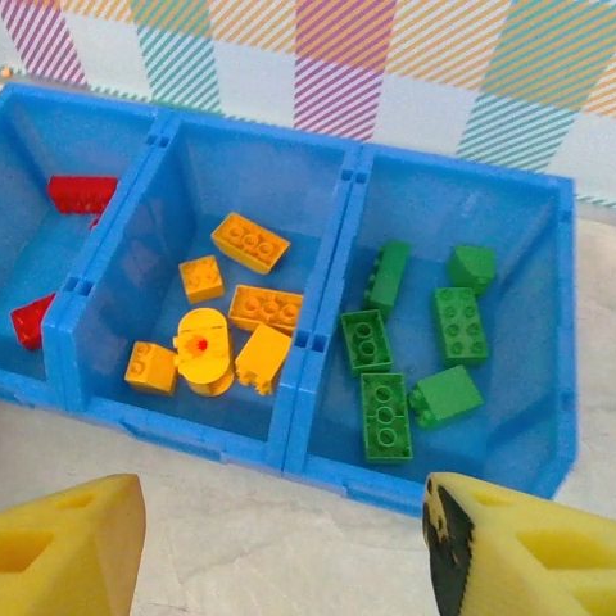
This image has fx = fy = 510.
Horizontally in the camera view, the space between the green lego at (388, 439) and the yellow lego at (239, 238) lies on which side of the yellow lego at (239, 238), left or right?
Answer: right
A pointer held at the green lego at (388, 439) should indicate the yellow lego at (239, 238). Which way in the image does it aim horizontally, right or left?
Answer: left
